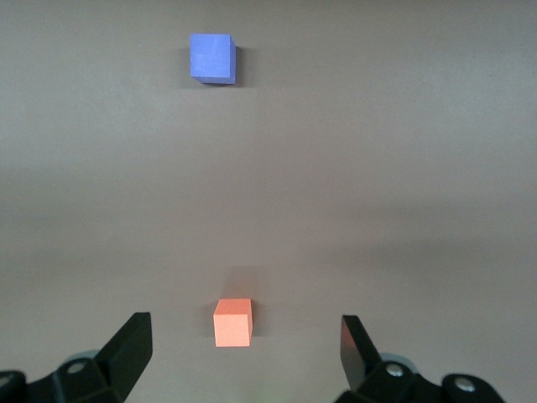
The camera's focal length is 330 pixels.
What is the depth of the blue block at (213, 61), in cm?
47.1
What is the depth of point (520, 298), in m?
0.609
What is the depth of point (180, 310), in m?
0.632
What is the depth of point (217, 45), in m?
0.477
